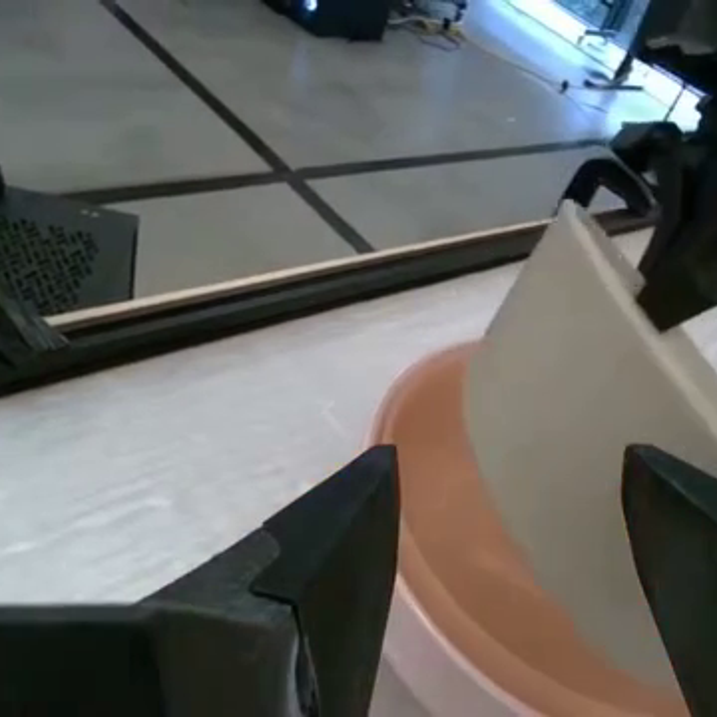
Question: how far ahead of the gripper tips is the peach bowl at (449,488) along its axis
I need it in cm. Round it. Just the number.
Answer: 16

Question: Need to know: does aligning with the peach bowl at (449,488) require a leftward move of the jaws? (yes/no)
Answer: yes

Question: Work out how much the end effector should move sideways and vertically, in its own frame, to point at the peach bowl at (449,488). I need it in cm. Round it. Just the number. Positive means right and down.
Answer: [-1, 10]

